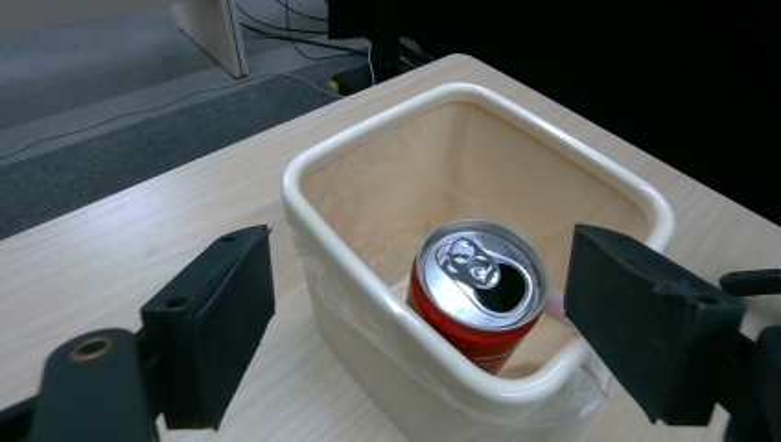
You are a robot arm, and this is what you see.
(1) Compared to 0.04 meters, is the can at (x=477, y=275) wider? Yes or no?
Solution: yes
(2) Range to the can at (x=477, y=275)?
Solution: about 0.164 meters
